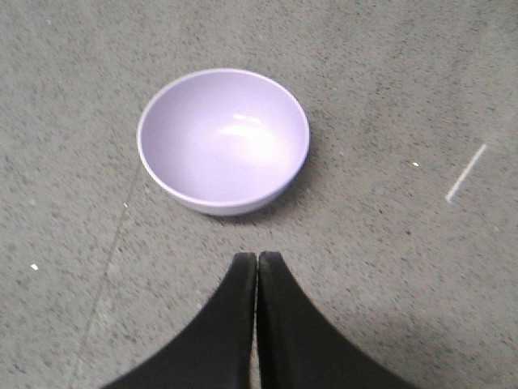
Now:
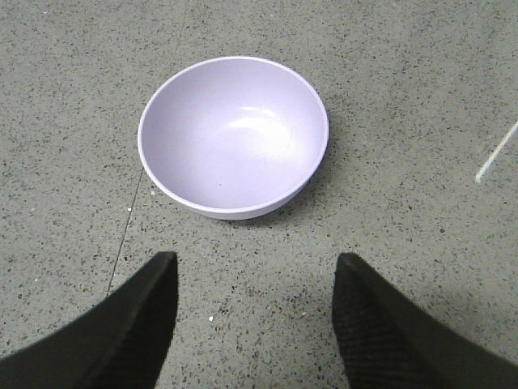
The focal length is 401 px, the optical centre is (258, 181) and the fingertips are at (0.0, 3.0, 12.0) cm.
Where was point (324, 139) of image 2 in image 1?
[305, 148]
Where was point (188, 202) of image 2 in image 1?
[181, 194]
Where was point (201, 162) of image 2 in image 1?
[194, 163]
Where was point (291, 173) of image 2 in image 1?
[274, 176]
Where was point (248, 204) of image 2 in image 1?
[235, 200]
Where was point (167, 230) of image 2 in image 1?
[160, 225]
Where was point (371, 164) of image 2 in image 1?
[347, 173]
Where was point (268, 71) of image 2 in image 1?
[257, 85]
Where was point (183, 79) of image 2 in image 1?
[179, 86]
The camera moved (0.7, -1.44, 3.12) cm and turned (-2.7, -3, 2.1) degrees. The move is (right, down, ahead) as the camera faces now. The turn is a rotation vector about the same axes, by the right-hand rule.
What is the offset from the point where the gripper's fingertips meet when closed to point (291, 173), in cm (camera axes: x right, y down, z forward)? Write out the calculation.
Same point in image 1: (274, 176)
Lens distortion: small
Without the rotation = (274, 176) rotated by (2.7, 3, -2.1) degrees = (295, 156)
Parallax in y = 156 - 173 = -17 px
Pixels from centre = 156 - 181 = -25 px
Depth = (focal length * move down - pixels from centre * move ahead) / parallax = (401 * (-1.44) - (-25) * 3.12) / (-17) = (-577.44 - (-78)) / (-17) = -499.44 / (-17) = 29.4 cm
Right of the camera = (x - centre x) * depth / focal length = (291 - 258) * 29.4 / 401 = 2.4 cm
Down from the camera = (y - centre y) * depth / focal length = (173 - 181) * 29.4 / 401 = -0.6 cm
From the fingertips = (right, down, depth) - fingertips = (2.4, -0.6, 29.4) - (0.0, 3.0, 12.0) = (2.4, -3.6, 17.4) cm
Is that point where the fingertips would close? no
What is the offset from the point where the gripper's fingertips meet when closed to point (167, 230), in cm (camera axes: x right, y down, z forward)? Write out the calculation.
Same point in image 1: (160, 225)
Lens distortion: small
Without the rotation = (160, 225) rotated by (2.7, 3, -2.1) degrees = (184, 209)
Parallax in y = 209 - 230 = -21 px
Pixels from centre = 209 - 181 = 28 px
Depth = (focal length * move down - pixels from centre * move ahead) / parallax = (401 * (-1.44) - 28 * 3.12) / (-21) = (-577.44 - 87.36) / (-21) = -664.8 / (-21) = 31.7 cm
Right of the camera = (x - centre x) * depth / focal length = (167 - 258) * 31.7 / 401 = -7.2 cm
Down from the camera = (y - centre y) * depth / focal length = (230 - 181) * 31.7 / 401 = 3.9 cm
From the fingertips = (right, down, depth) - fingertips = (-7.2, 3.9, 31.7) - (0.0, 3.0, 12.0) = (-7.2, 0.9, 19.7) cm
Is that point where the fingertips would close? no
